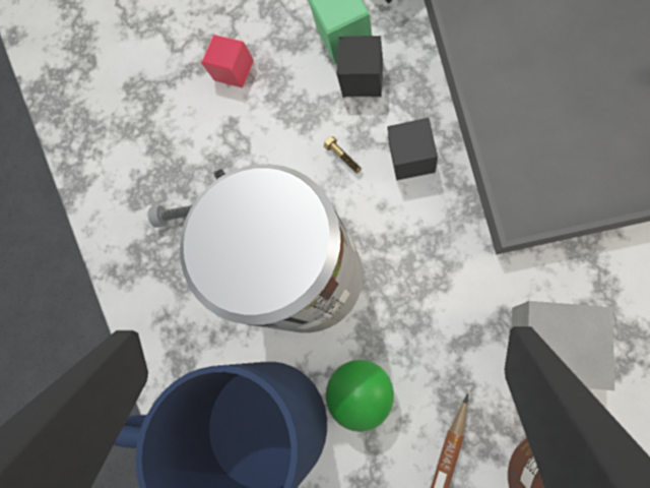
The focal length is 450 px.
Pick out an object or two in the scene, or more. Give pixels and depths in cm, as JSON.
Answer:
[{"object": "block", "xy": [575, 338], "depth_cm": 22.9}, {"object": "bolt", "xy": [341, 154], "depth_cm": 31.5}, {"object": "mug", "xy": [230, 429], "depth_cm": 29.0}, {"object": "ball", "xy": [360, 395], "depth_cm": 24.5}, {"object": "can", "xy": [270, 251], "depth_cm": 19.9}, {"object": "pen", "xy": [450, 449], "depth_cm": 25.8}]

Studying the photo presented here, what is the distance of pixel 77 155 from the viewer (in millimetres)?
363

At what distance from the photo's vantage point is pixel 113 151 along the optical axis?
0.358 metres

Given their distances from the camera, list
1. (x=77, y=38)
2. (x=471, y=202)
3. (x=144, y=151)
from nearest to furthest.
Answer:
(x=471, y=202)
(x=144, y=151)
(x=77, y=38)

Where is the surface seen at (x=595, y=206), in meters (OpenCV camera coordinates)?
(0.174, -0.024, 0.280)

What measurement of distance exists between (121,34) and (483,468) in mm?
417

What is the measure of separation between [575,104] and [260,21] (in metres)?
0.243

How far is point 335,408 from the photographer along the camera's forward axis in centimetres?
25.1

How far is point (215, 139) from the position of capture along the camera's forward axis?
1.129ft

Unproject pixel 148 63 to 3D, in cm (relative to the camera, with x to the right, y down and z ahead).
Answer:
(-13.9, -14.3, 37.1)

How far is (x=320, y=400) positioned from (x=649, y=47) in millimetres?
324

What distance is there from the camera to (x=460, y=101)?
293 millimetres

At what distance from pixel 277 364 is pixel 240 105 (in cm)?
19.4

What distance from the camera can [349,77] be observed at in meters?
0.308

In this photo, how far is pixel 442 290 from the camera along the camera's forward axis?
28.9 cm

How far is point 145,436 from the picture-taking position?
22.4 centimetres

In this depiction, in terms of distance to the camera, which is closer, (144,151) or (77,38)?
(144,151)
